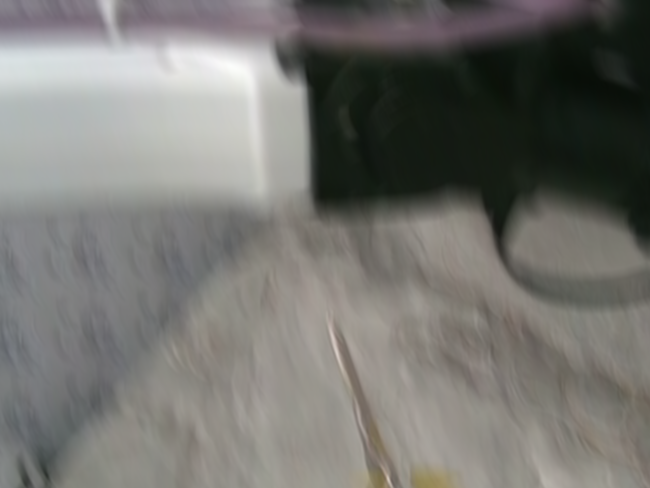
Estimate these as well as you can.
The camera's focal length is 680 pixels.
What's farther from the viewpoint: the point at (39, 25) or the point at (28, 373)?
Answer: The point at (28, 373), it's more distant.
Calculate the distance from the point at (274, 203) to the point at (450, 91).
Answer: Somewhere around 69 mm.
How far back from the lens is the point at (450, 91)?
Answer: 217 mm from the camera.
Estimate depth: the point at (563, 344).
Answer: 428 mm.
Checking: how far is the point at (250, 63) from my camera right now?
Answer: It's 212 mm away.
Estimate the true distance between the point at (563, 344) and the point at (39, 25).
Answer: Around 345 mm.
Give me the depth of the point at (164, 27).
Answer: Estimated at 228 mm.
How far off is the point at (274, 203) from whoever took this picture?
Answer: Looks like 234 mm.
